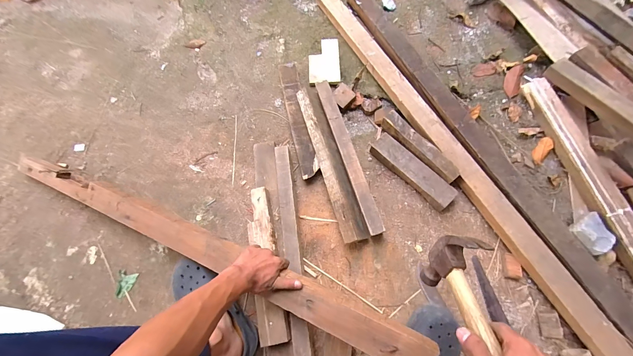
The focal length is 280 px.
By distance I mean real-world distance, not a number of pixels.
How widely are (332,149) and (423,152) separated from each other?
0.786 feet

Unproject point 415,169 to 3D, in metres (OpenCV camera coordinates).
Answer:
(0.263, -0.023, 0.750)

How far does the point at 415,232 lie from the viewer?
73.6cm

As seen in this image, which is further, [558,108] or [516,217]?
[558,108]

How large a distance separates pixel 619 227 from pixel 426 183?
46.4cm

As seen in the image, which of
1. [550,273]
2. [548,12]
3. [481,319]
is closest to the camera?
[481,319]

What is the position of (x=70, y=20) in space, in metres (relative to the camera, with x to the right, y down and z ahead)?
(-0.918, -0.587, 1.050)

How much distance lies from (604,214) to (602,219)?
0.043ft

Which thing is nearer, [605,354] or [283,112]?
[605,354]

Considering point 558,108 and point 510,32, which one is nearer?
point 558,108

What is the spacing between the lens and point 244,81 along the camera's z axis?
3.015 ft

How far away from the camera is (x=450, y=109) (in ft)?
2.645

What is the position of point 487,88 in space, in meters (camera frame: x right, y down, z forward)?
(0.538, -0.282, 0.885)

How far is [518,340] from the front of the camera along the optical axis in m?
0.290

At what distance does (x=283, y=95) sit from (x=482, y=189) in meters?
0.613

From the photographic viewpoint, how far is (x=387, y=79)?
2.805ft

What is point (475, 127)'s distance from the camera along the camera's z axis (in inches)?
30.64

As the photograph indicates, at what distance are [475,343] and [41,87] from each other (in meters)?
1.376

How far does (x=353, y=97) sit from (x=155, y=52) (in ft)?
2.352

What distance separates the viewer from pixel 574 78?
759mm

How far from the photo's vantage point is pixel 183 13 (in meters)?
1.037

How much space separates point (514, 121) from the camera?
825mm

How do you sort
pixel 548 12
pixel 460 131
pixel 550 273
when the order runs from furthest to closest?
pixel 548 12
pixel 460 131
pixel 550 273
